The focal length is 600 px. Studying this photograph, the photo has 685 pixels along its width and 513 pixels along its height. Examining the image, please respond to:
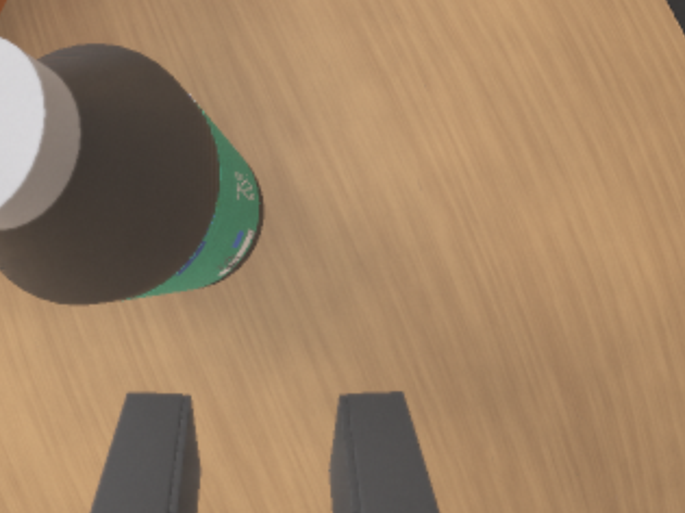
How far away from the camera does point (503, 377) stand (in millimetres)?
222

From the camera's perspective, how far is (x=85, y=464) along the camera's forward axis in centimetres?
21.9

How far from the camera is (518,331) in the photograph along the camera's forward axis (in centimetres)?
22.2

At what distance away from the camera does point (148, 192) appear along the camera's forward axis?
107 millimetres

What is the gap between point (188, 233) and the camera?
119 millimetres

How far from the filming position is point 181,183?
0.373 ft

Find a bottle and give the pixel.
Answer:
(116, 192)

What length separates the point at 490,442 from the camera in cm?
22.1
